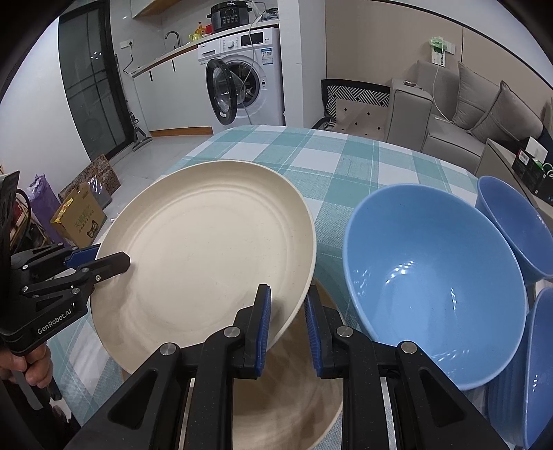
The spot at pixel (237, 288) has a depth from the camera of 14.5 cm.
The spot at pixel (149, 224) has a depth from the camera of 17.9 cm.
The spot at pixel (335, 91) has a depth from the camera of 135.3 cm.
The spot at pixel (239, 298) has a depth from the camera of 14.0 cm.
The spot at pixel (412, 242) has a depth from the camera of 17.8 cm.
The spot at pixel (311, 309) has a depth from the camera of 9.6 cm.
